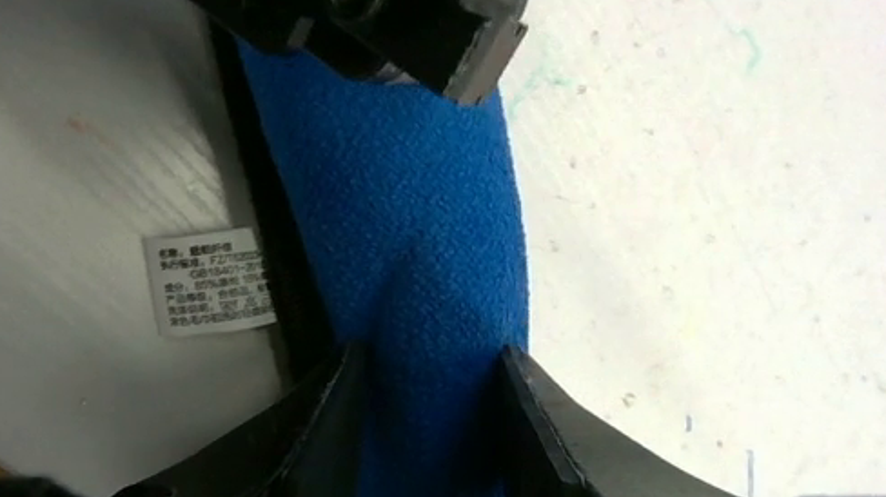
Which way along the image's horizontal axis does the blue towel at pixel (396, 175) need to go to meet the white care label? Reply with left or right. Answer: Left.
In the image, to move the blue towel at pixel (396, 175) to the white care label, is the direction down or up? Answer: Down.
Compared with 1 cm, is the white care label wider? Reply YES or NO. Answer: YES.
